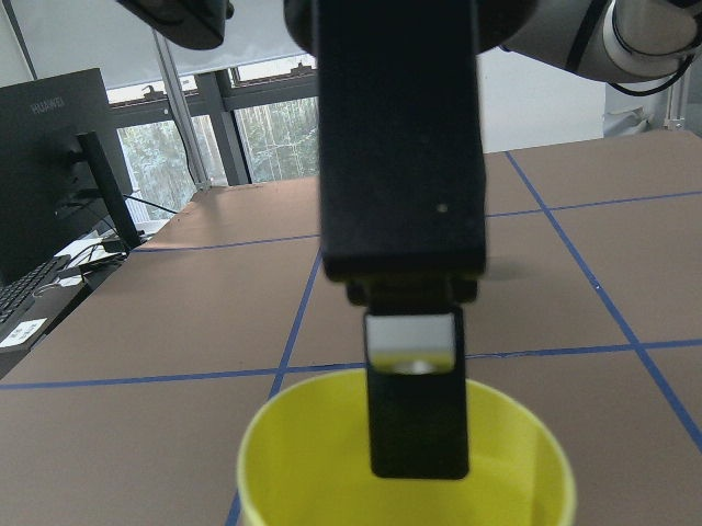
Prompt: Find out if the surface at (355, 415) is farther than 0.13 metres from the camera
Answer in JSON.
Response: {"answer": true}

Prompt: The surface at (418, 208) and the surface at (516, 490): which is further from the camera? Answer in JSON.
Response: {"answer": "surface at (516, 490)"}

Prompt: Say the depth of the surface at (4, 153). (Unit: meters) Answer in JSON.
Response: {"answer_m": 0.896}

